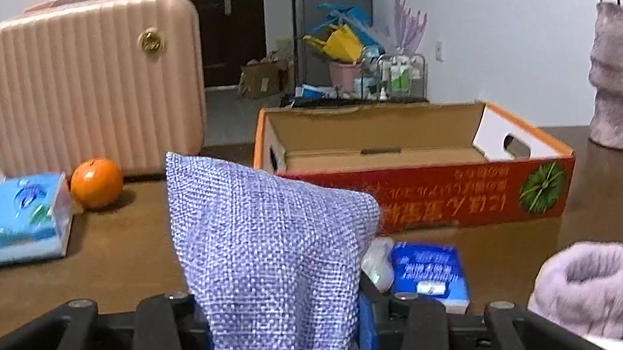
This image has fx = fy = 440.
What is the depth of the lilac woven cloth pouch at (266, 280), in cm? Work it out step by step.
Actual size ≈ 4.9 cm
Edges: (184, 272), (357, 290)
Size in pixels = sqrt((357 - 184)^2 + (290 - 272)^2) = 174 px
Distance = focal length * actual size / size in pixels = 440 * 4.9 / 174 = 12.4 cm
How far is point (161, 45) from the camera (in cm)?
49.4
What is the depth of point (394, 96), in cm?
206.4
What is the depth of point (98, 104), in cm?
50.9
